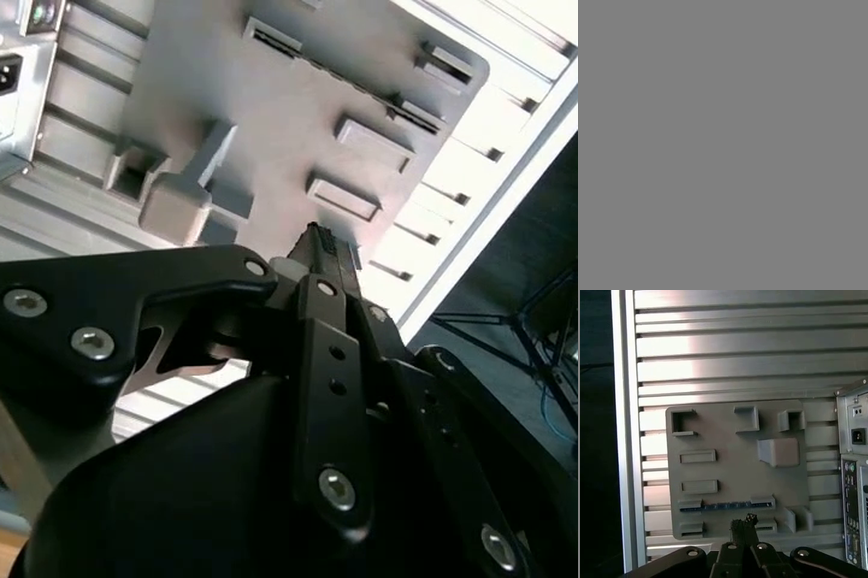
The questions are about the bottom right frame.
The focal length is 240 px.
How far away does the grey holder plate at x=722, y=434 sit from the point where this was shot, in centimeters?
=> 37.6 cm from the camera.
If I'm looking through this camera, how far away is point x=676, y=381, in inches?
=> 15.2 in from the camera.
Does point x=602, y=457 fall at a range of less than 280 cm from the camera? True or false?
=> true
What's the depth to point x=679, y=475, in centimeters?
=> Close to 37.2 cm.
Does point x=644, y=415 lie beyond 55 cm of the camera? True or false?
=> false
